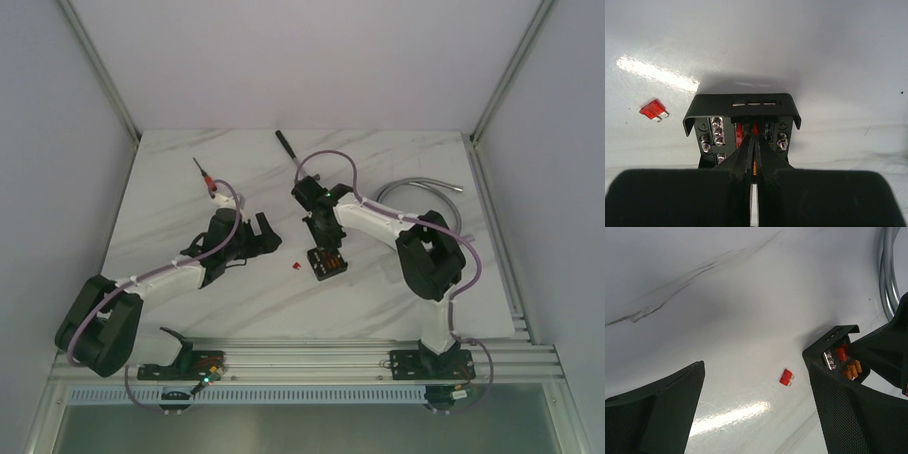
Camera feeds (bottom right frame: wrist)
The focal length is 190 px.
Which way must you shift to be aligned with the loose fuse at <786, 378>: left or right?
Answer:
right
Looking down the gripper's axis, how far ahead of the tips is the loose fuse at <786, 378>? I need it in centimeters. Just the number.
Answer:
3.5
